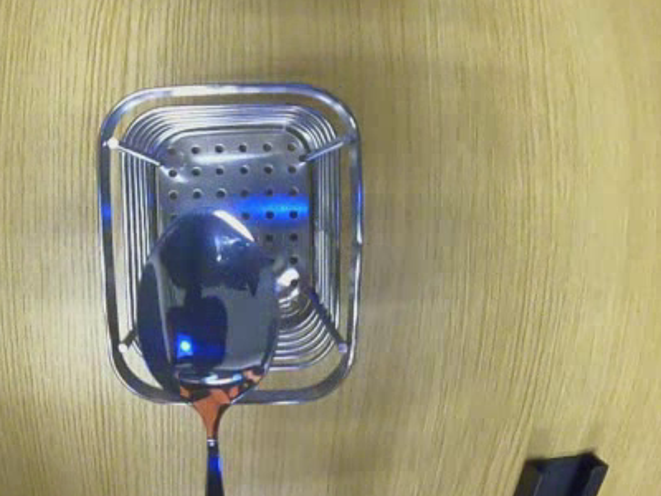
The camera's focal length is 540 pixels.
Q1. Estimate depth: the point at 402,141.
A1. 0.25 meters

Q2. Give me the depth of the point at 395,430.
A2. 0.27 meters

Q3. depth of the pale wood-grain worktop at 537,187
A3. 0.26 meters

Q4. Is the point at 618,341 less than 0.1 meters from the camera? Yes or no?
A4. No

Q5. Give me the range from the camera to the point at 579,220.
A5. 0.27 meters

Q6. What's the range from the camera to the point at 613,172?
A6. 0.27 meters

